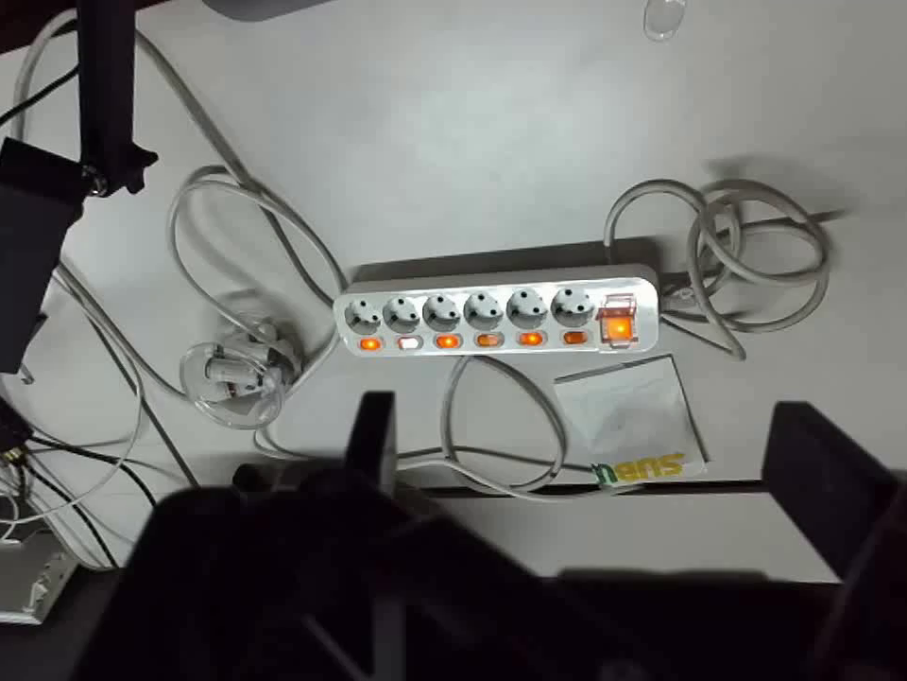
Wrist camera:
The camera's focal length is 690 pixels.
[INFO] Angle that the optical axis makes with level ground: 53°
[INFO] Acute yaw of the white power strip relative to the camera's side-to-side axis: 12°
